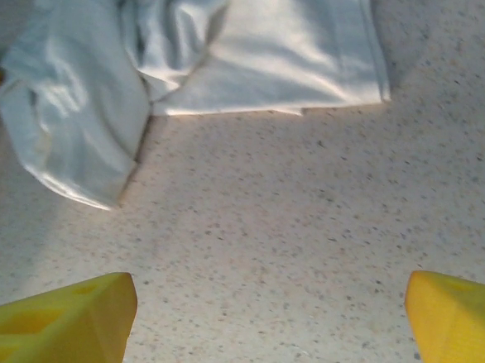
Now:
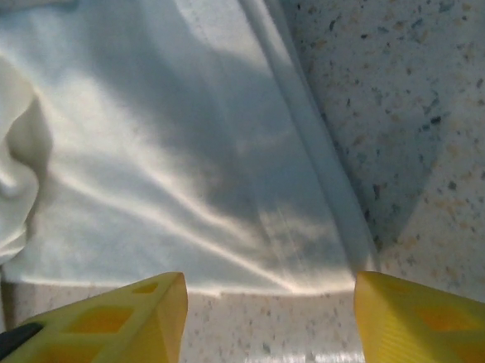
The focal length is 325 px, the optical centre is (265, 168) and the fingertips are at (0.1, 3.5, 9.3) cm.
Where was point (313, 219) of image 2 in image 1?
[365, 61]
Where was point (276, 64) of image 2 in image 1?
out of view
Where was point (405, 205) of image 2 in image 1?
[406, 71]
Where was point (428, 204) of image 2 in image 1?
[416, 70]
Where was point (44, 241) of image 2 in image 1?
[191, 89]
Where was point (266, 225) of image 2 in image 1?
[343, 61]
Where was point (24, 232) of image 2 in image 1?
[185, 76]
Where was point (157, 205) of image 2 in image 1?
[282, 57]
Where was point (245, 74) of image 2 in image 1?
[345, 1]
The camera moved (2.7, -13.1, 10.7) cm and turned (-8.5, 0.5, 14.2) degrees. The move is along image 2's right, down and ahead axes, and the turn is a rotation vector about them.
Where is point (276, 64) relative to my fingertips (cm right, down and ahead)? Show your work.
Match in image 1: out of view, so can't triangulate
Depth by eye: about 10.7 cm
Right of the camera = (x - centre x) * depth / focal length = (276 - 265) * 10.7 / 325 = 0.4 cm
Down from the camera = (y - centre y) * depth / focal length = (64 - 168) * 10.7 / 325 = -3.4 cm
Offset = (right, down, depth) - fingertips = (0.4, -3.4, 10.7) - (0.1, 3.5, 9.3) = (0.3, -6.9, 1.4) cm
Would the fingertips close on that exact spot? no
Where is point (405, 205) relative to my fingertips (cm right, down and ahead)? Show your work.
Match in image 1: (406, 71)
Lens distortion: small
Without the rotation = (406, 71) rotated by (8.5, -0.5, -14.2) degrees = (376, -18)
Disparity in y = -18 - 205 = -223 px
Pixels from centre = -18 - 168 = -186 px
Depth = (focal length * move down - pixels from centre * move ahead) / disparity = (325 * (-13.1) - (-186) * 10.7) / (-223) = (-4257.5 - (-1990.2)) / (-223) = -2267.3 / (-223) = 10.2 cm
Right of the camera = (x - centre x) * depth / focal length = (405 - 265) * 10.2 / 325 = 4.4 cm
Down from the camera = (y - centre y) * depth / focal length = (205 - 168) * 10.2 / 325 = 1.2 cm
Offset = (right, down, depth) - fingertips = (4.4, 1.2, 10.2) - (0.1, 3.5, 9.3) = (4.3, -2.3, 0.9) cm
Would the fingertips close on that exact spot? no
